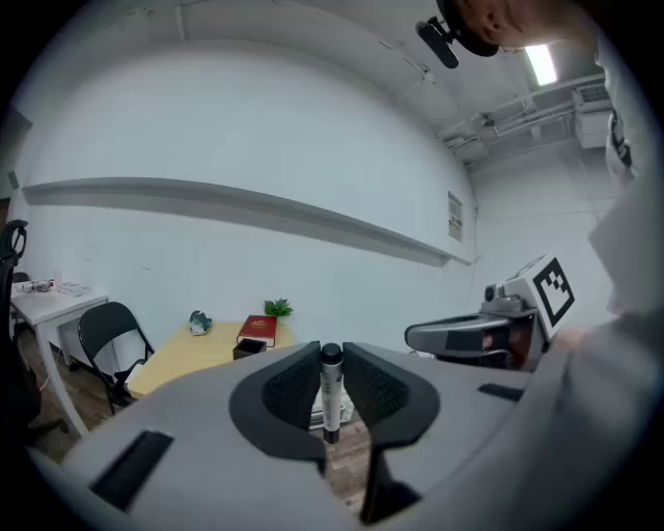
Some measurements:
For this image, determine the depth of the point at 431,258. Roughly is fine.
64 inches

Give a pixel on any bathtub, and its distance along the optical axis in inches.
I don't see any bathtub in this image.

